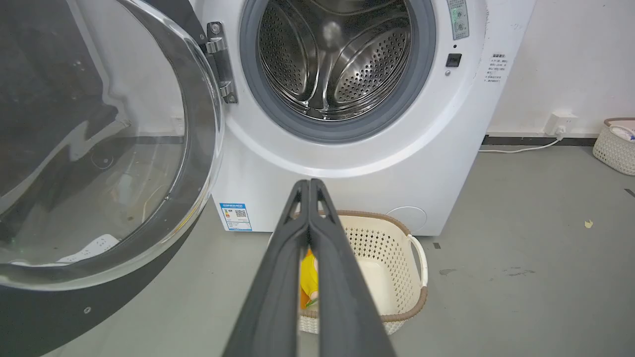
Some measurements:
Ranking the spot at column 222, row 261 and the spot at column 61, row 283 by depth, the farther comes out as the spot at column 222, row 261.
distance from the spot at column 375, row 178 to the spot at column 222, row 261 is roughly 46 centimetres
The actual distance between the spot at column 349, row 208 and the spot at column 61, row 283 is close to 52 centimetres.
The spot at column 349, row 208 sits 61 centimetres from the camera.
Of the two, the spot at column 530, row 179 and the spot at column 299, row 51, the one nearest the camera is the spot at column 299, row 51.
